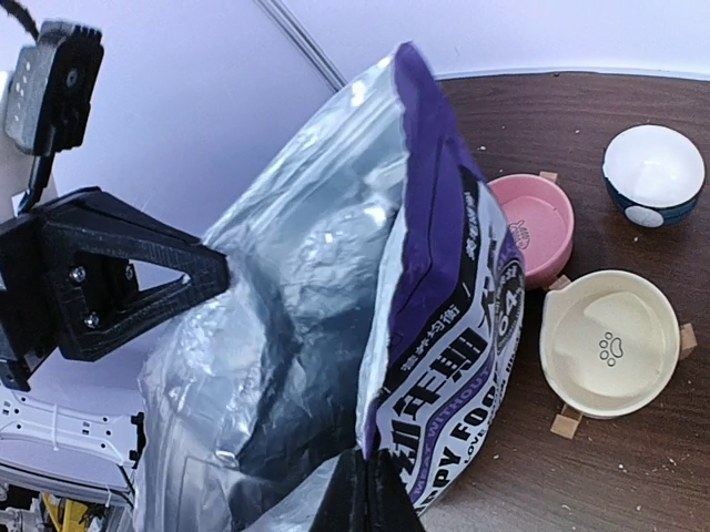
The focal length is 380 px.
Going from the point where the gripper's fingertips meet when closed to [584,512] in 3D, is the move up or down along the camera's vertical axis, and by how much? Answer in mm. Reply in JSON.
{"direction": "down", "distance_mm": 166}

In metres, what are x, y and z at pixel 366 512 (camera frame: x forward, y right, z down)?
(0.065, 0.001, 0.051)

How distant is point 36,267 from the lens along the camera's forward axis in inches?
4.19

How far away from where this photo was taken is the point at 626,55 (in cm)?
40.7

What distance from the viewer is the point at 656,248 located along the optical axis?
30.9 centimetres

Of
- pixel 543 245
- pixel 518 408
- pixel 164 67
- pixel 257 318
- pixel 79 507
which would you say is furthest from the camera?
pixel 79 507

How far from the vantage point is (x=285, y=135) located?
74.4cm

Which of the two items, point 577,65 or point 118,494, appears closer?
point 577,65

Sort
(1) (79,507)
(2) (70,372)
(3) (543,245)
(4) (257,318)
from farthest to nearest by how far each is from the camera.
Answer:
(1) (79,507), (2) (70,372), (3) (543,245), (4) (257,318)

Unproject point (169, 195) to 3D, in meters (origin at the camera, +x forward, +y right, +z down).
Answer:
(0.588, -0.331, -0.117)

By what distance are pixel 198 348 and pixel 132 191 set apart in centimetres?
52.6

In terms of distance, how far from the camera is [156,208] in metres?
0.58

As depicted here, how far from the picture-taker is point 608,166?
319mm

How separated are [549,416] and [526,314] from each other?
0.359 feet

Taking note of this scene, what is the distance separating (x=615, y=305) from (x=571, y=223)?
89 mm

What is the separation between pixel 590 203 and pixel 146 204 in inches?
25.71

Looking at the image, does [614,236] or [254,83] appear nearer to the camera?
[614,236]

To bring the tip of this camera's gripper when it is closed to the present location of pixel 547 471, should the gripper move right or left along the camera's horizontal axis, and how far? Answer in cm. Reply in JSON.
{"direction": "right", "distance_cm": 17.0}

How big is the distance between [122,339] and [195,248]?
0.05 m

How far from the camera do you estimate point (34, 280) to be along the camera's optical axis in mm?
108

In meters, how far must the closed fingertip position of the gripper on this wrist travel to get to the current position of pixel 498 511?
0.29

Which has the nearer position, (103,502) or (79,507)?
(103,502)

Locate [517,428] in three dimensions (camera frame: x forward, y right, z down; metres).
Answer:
(0.316, 0.151, 0.158)

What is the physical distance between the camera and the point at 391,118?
118mm

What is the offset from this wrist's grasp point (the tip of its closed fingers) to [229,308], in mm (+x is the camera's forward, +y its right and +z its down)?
(51, -54, -37)

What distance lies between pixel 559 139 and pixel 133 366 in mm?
763

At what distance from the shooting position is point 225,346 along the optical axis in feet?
0.47
